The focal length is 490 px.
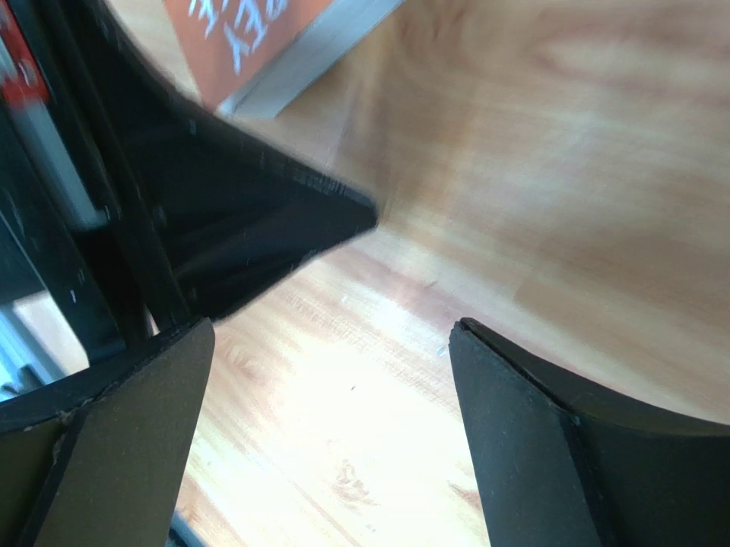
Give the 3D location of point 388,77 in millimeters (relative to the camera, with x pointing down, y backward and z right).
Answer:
(-69, -173, 8)

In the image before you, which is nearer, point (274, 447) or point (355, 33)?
point (355, 33)

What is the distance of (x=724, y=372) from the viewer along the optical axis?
0.134 meters

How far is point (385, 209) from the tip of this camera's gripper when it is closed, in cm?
5.9

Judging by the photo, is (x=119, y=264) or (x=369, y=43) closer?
(x=119, y=264)

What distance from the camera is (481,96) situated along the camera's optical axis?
0.509ft

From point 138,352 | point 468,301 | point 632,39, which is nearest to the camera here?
point 138,352

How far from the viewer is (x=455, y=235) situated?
0.562 feet

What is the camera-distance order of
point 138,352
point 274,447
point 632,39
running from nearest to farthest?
point 138,352, point 632,39, point 274,447

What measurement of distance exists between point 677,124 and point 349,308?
0.129m

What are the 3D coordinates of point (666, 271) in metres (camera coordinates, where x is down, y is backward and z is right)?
(0.000, -0.136, 0.080)

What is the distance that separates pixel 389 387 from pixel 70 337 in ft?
1.167

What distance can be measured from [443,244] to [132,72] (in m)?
0.111

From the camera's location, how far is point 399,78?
17.0cm

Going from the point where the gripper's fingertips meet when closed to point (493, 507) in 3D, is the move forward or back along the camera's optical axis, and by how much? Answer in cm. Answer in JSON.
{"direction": "back", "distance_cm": 3.6}

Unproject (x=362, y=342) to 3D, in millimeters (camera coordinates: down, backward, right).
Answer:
(29, -208, -2)

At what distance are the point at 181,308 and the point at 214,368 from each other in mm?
157

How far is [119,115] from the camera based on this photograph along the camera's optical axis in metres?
0.111

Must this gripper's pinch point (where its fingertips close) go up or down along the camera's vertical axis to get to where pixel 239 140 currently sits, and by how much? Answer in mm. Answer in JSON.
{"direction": "up", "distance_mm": 54}

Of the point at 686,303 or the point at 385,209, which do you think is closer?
the point at 686,303

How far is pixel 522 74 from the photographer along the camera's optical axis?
0.481 feet

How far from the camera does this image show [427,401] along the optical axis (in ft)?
0.638

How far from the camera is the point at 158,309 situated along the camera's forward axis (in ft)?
0.444

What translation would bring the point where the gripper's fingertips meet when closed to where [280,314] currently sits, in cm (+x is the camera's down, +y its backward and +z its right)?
(0.4, -8.8, -2.9)

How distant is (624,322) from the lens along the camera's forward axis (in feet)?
0.477

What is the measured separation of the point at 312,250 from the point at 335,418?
0.315 feet

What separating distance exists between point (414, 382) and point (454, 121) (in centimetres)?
9.9
